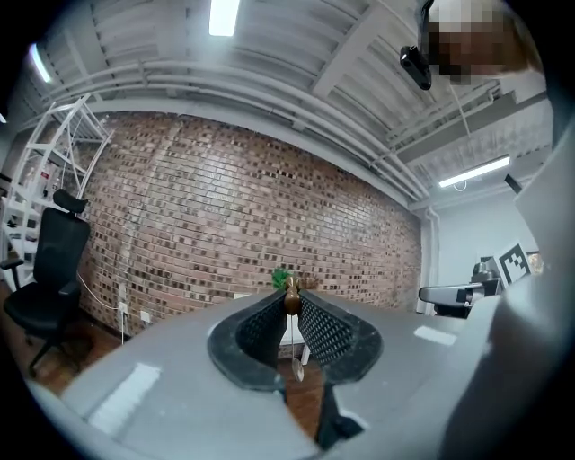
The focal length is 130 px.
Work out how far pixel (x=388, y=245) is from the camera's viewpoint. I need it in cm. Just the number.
188.1
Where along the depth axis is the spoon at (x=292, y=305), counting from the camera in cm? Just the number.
9.7
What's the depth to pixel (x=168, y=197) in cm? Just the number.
89.0
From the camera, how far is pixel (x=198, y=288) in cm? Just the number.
90.1
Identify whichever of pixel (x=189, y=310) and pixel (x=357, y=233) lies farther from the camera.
pixel (x=357, y=233)
